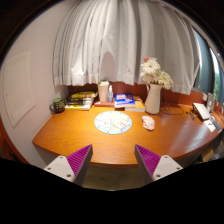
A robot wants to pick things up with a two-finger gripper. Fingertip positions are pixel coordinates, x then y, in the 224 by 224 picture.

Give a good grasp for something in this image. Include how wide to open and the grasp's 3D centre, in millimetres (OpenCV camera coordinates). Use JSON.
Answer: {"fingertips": [[141, 123], [154, 124]], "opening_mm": 85, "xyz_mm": [212, 73, 482]}

